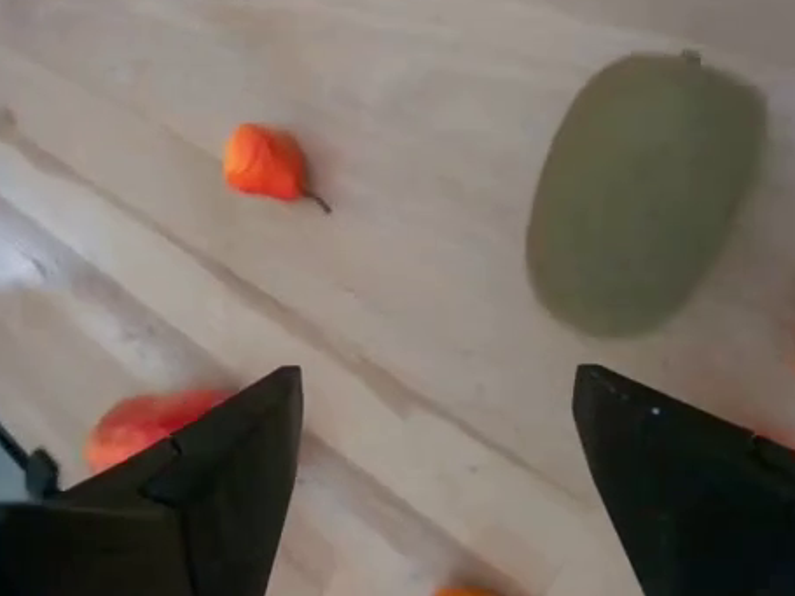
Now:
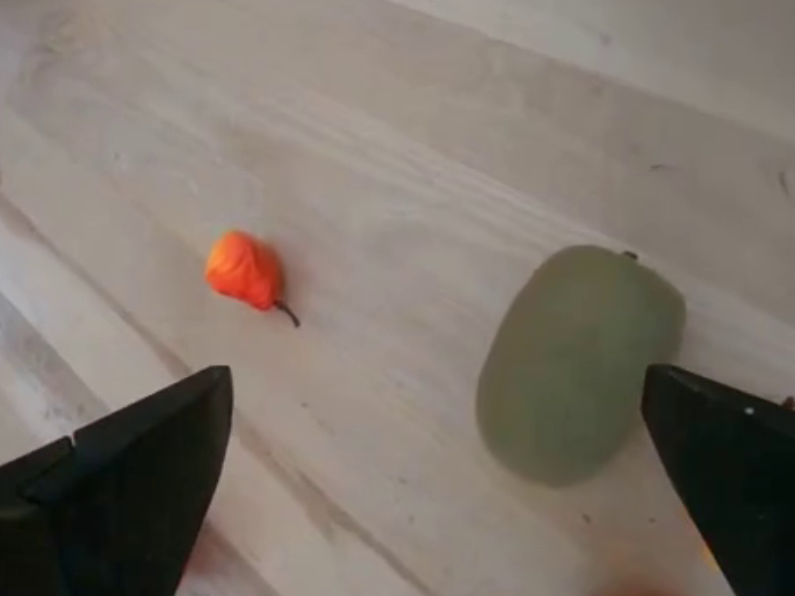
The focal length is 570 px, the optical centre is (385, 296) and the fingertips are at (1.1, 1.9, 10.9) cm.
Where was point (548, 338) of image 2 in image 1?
[598, 175]
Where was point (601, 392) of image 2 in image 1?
[671, 226]
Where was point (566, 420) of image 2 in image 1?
[630, 266]
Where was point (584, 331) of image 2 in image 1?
[640, 160]
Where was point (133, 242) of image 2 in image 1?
[151, 156]
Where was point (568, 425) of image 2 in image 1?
[632, 271]
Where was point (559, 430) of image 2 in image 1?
[623, 279]
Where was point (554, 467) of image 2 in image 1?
[622, 317]
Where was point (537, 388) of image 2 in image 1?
[591, 235]
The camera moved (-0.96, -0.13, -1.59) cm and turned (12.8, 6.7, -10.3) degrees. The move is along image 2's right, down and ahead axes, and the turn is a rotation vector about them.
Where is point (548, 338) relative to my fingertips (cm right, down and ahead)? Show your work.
Same point in image 1: (598, 175)
Lens distortion: small
With the camera's turn undone = (598, 175) rotated by (-12.8, -6.7, 10.3) degrees = (528, 338)
Parallax in x = 528 - 548 = -20 px
Pixels from centre = 528 - 385 = 143 px
Depth = (focal length * move right - pixels from centre * move ahead) / parallax = (570 * (-0.96) - 143 * (-1.59)) / (-20) = (-547.2 - (-227.37)) / (-20) = -319.83 / (-20) = 16.0 cm
Right of the camera = (x - centre x) * depth / focal length = (548 - 385) * 16.0 / 570 = 4.6 cm
Down from the camera = (y - centre y) * depth / focal length = (338 - 296) * 16.0 / 570 = 1.2 cm
Offset = (right, down, depth) - fingertips = (4.6, 1.2, 16.0) - (1.1, 1.9, 10.9) = (3.5, -0.7, 5.1) cm
Between the fingers? no
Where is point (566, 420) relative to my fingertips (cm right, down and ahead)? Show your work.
Same point in image 1: (630, 266)
Lens distortion: small
With the camera's turn undone = (630, 266) rotated by (-12.8, -6.7, 10.3) degrees = (549, 430)
Parallax in x = 549 - 566 = -17 px
Pixels from centre = 549 - 385 = 164 px
Depth = (focal length * move right - pixels from centre * move ahead) / parallax = (570 * (-0.96) - 164 * (-1.59)) / (-17) = (-547.2 - (-260.76)) / (-17) = -286.44 / (-17) = 16.8 cm
Right of the camera = (x - centre x) * depth / focal length = (566 - 385) * 16.8 / 570 = 5.3 cm
Down from the camera = (y - centre y) * depth / focal length = (420 - 296) * 16.8 / 570 = 3.7 cm
Offset = (right, down, depth) - fingertips = (5.3, 3.7, 16.8) - (1.1, 1.9, 10.9) = (4.2, 1.8, 5.9) cm
Between the fingers? no
